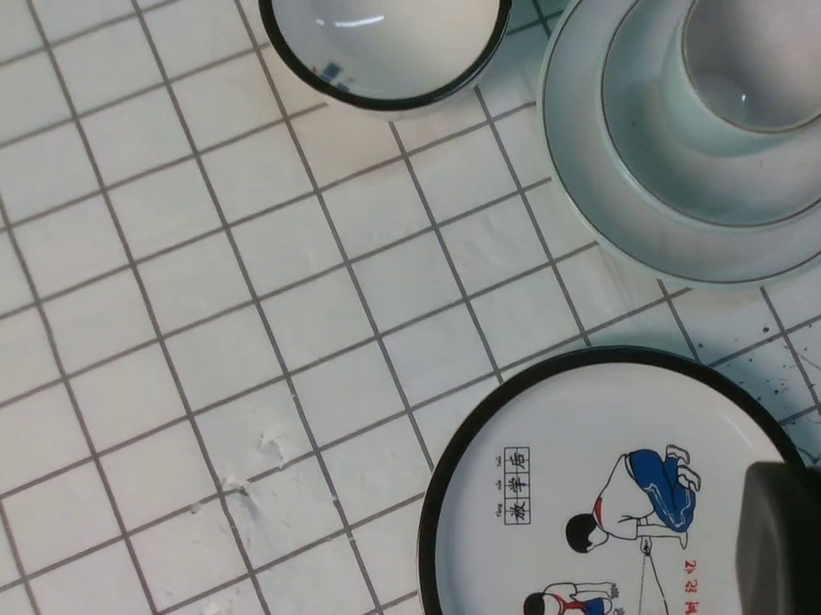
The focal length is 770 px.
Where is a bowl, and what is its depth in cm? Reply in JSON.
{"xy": [388, 54], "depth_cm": 38.1}
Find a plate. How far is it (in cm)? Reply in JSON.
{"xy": [586, 494], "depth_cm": 37.6}
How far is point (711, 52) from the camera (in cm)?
34.1
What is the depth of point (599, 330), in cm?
39.1
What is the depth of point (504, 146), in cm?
39.9
